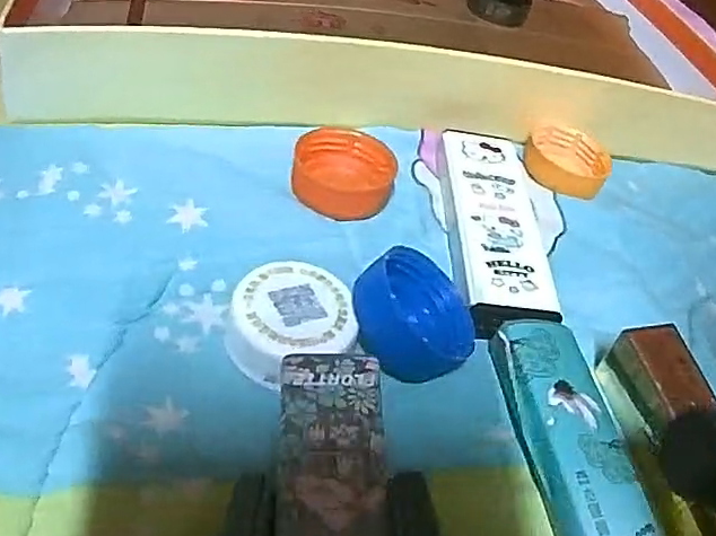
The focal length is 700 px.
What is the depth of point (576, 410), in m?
0.147
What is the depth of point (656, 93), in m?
0.224
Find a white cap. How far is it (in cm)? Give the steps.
Location: (287, 307)
Edges: (227, 349), (345, 285)
Size in pixels = √((345 − 227)² + (349 − 285)²) = 134 px
Actual size ≈ 3.0 cm
Depth = focal length × actual size ÷ size in pixels = 700 × 3.0 ÷ 134 = 15.7 cm
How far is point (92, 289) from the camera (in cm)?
15.9
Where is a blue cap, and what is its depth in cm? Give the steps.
Location: (412, 313)
Edges: (373, 261), (446, 371)
Size in pixels = √((446 − 373)² + (371 − 261)²) = 132 px
Actual size ≈ 2.9 cm
Depth = focal length × actual size ÷ size in pixels = 700 × 2.9 ÷ 132 = 15.4 cm
